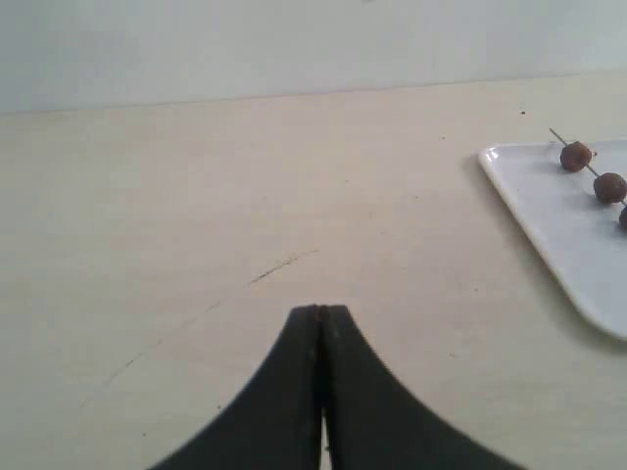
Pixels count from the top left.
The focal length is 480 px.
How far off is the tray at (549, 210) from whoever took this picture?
Roughly 0.422 m from the viewpoint.
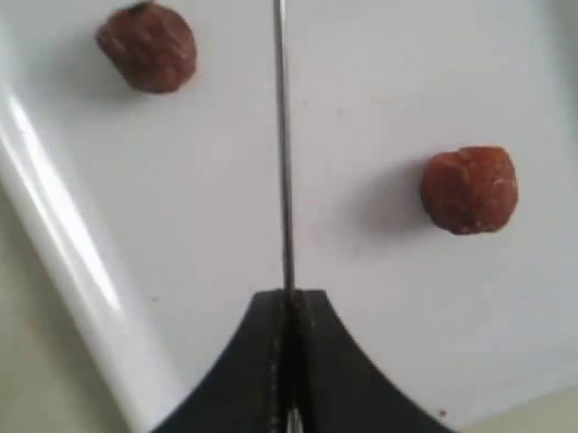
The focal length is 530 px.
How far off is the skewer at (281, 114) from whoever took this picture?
Roughly 0.169 m from the viewpoint.
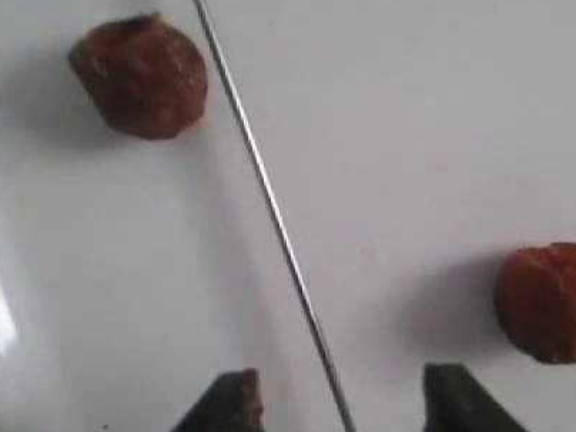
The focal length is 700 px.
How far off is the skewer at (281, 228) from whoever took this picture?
Roughly 0.162 m from the viewpoint.
